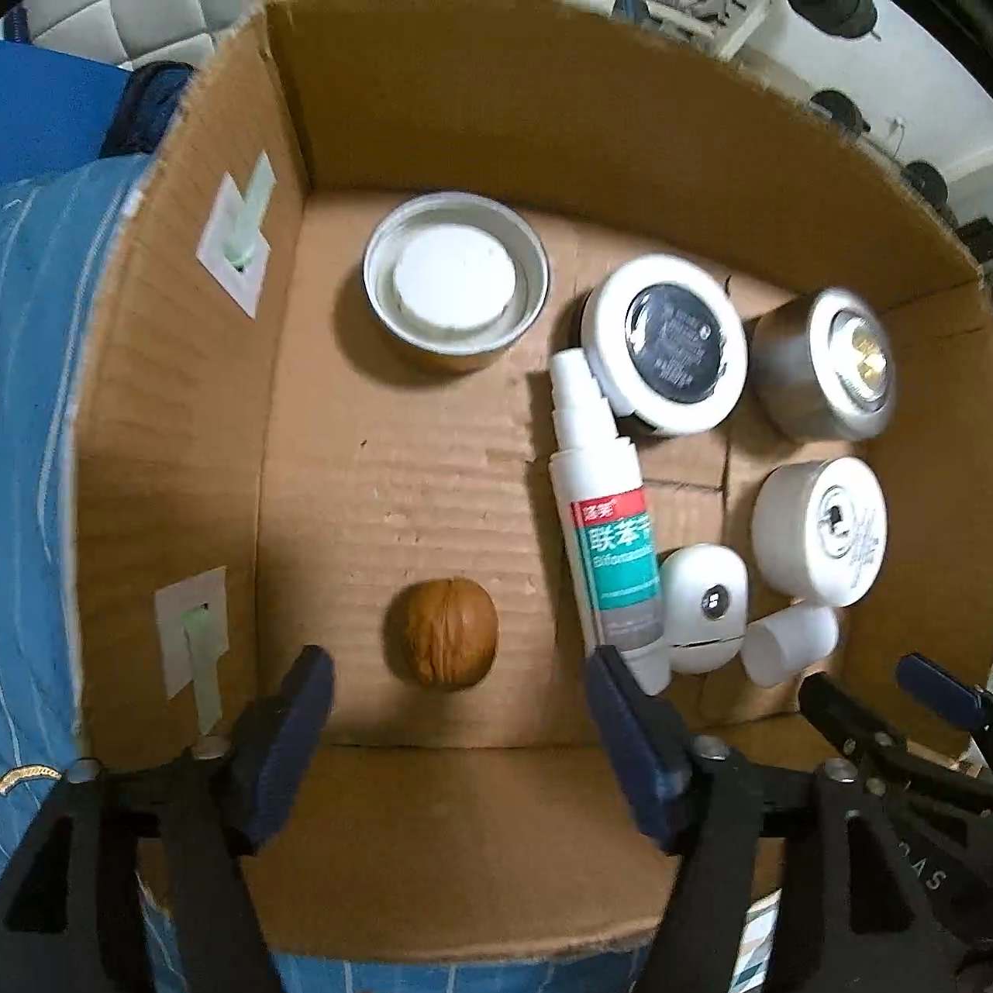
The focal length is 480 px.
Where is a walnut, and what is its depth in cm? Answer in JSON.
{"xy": [443, 632], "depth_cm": 14.9}
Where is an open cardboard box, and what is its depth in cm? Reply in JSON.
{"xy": [182, 433], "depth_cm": 10.3}
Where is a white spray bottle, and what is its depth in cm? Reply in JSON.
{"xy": [604, 511], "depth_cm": 15.3}
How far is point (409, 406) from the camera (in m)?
0.170
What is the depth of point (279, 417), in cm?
16.5
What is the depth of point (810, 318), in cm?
13.5
